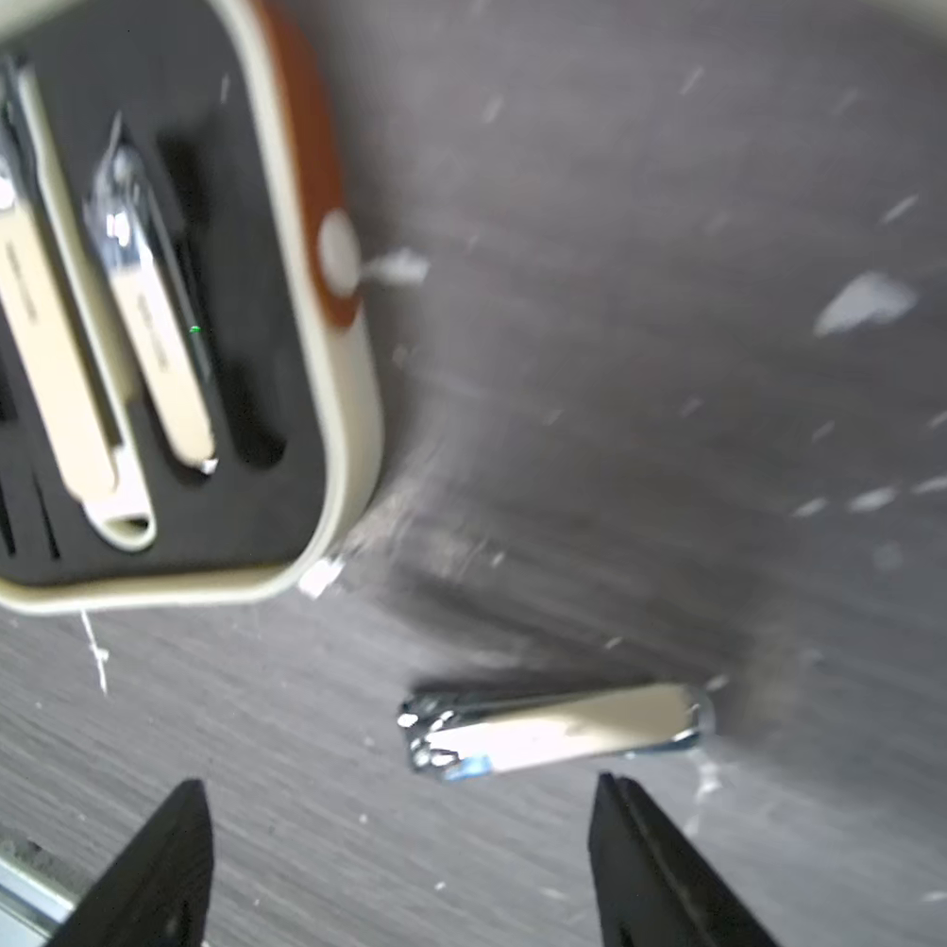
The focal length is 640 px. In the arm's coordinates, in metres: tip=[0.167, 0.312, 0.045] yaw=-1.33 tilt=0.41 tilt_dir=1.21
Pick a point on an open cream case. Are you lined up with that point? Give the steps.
Open cream case: at (92, 287)
Spot straight below the gripper: (492, 673)
Offset right in the image ≈ -0.075 m
Offset up in the image ≈ 0.070 m
Image right, in the arm's axes = (cos(yaw), sin(yaw)) = (cos(-1.33), sin(-1.33)) = (0.238, -0.971)
Image up, in the arm's axes = (-sin(yaw), cos(yaw)) = (0.971, 0.238)
Move = offset right * image right + offset up * image up = -0.075 * (0.238, -0.971) + 0.070 * (0.971, 0.238) = (0.050, 0.089) m
Goal = tip + move = (0.167, 0.312) + (0.050, 0.089) = (0.217, 0.401) m
Distance to move = sqrt(0.050^2 + 0.089^2) = 0.102 m
Lined up (within 0.02 m)? 0.102 >= 0.02, so no
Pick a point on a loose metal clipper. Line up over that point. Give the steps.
Loose metal clipper: at (554, 743)
Spot straight below the gripper: (492, 673)
Offset right in the image ≈ 0.013 m
Offset up in the image ≈ -0.009 m
Image right, in the arm's axes = (cos(yaw), sin(yaw)) = (cos(-1.33), sin(-1.33)) = (0.238, -0.971)
Image up, in the arm's axes = (-sin(yaw), cos(yaw)) = (0.971, 0.238)
Move = offset right * image right + offset up * image up = 0.013 * (0.238, -0.971) + (-0.009) * (0.971, 0.238) = (-0.006, -0.015) m
Goal = tip + move = (0.167, 0.312) + (-0.006, -0.015) = (0.161, 0.297) m
Distance to move = sqrt((-0.006)^2 + (-0.015)^2) = 0.016 m
Lined up before the move (within 0.02 m)? 0.016 < 0.02, so yes
